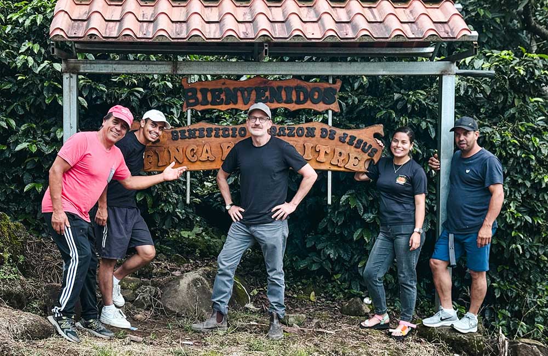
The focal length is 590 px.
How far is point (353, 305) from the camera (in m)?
6.480
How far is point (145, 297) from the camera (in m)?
6.238
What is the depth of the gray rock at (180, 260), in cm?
760.5
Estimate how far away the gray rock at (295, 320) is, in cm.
605.5
